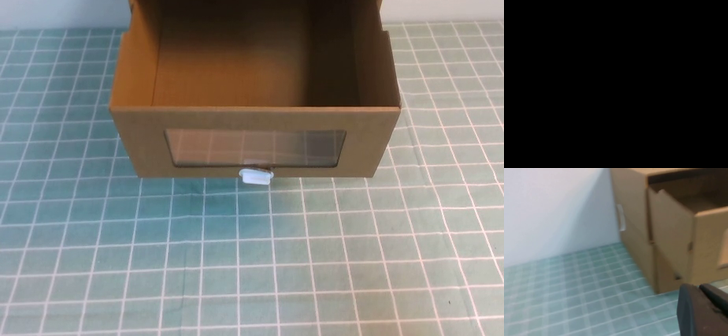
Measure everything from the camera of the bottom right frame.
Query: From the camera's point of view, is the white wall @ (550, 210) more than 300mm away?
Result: Yes
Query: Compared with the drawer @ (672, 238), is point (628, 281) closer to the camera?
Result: No
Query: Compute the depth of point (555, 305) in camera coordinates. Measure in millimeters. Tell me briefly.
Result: Relative to the camera, point (555, 305) sits at a depth of 534mm.
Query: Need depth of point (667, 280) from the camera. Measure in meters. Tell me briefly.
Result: The camera is separated from point (667, 280) by 0.490m.
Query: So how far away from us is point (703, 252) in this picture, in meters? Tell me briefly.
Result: Measured from the camera, point (703, 252) is 0.299m away.
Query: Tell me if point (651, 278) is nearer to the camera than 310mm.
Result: No
